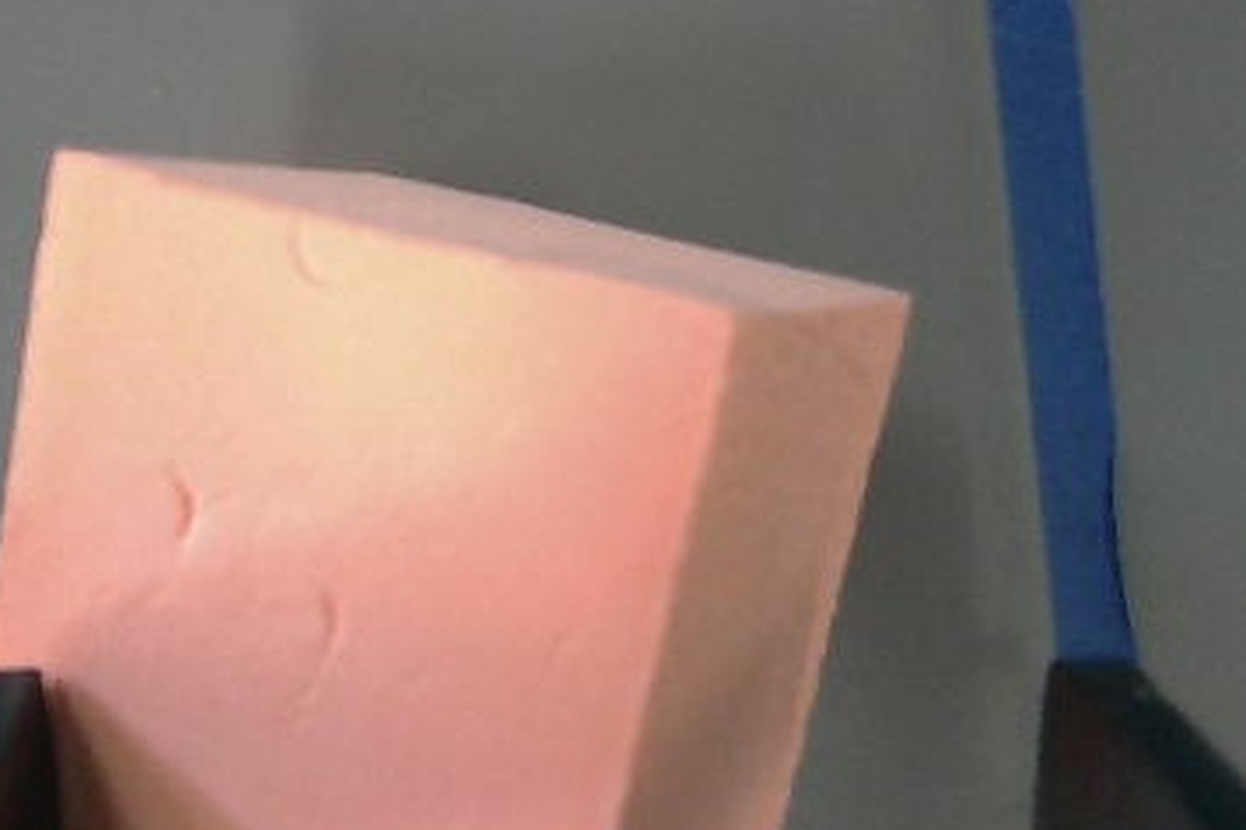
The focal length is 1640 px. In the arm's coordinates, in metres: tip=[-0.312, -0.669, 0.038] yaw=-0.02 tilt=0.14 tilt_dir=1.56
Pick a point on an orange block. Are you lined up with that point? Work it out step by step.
Orange block: pixel (435, 649)
Where the gripper would land: (546, 711)
Offset right in the picture ≈ -0.009 m
Offset up in the picture ≈ 0.015 m
Picture right, in the arm's axes = (cos(yaw), sin(yaw)) = (cos(-0.02), sin(-0.02)) = (1.000, -0.020)
Picture up, in the arm's axes = (-sin(yaw), cos(yaw)) = (0.020, 1.000)
Move = offset right * picture right + offset up * picture up = -0.009 * (1.000, -0.020) + 0.015 * (0.020, 1.000) = (-0.009, 0.015) m
Target = tip + move = (-0.312, -0.669) + (-0.009, 0.015) = (-0.321, -0.654) m
Length of the move = sqrt((-0.009)^2 + 0.015^2) = 0.017 m
Lined up (within 0.02 m)? 0.017 < 0.02, so yes
